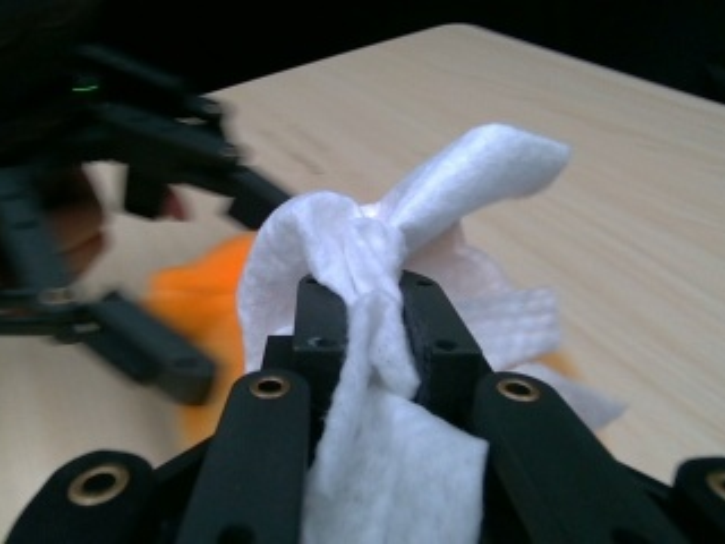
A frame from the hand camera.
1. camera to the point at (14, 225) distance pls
127 millimeters.
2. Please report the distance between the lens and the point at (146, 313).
114 millimeters.
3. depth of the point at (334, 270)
99 millimeters.
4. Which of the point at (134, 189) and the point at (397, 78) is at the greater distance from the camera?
The point at (397, 78).
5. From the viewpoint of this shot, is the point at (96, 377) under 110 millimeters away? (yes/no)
No.
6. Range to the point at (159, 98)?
174 millimeters.
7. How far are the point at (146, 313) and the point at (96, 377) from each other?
154 millimeters.
